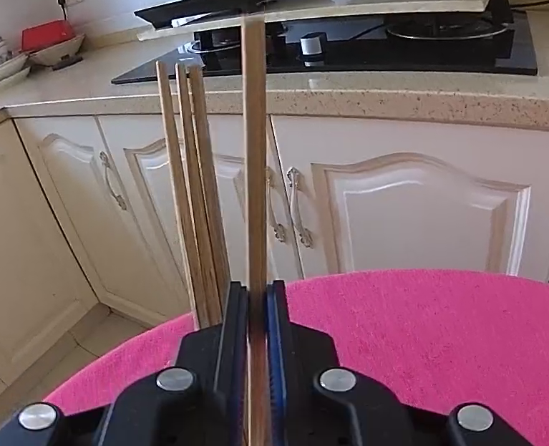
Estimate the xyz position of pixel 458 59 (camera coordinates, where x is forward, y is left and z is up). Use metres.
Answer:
(0.511, -0.243, 0.207)

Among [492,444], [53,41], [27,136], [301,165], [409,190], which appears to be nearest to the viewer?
[492,444]

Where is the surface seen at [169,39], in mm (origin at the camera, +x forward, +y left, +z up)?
(1141, 294, 514)

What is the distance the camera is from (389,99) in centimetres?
47.9

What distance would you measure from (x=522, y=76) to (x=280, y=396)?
0.509 meters

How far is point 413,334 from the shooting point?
11.91 inches

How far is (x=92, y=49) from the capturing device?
1.448 m

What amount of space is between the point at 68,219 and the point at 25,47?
70.7 cm

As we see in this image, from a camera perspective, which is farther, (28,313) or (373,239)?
(28,313)

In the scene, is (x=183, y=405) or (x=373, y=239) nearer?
(x=183, y=405)

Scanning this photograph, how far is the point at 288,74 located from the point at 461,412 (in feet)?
1.942

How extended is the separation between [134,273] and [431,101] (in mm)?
885

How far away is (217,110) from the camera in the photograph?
62.2cm

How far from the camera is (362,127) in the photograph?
1.726ft

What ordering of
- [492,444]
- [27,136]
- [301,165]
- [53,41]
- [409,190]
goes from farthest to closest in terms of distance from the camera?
[53,41] → [27,136] → [301,165] → [409,190] → [492,444]

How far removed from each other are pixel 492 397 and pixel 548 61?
0.450 m

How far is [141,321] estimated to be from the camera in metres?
1.292

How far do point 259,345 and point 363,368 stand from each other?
0.621 ft

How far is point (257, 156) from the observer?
12.0cm

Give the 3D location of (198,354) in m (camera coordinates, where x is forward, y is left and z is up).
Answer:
(0.091, 0.016, -0.028)

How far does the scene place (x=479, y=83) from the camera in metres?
0.448

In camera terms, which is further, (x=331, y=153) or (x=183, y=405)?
(x=331, y=153)

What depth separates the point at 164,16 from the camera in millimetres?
744
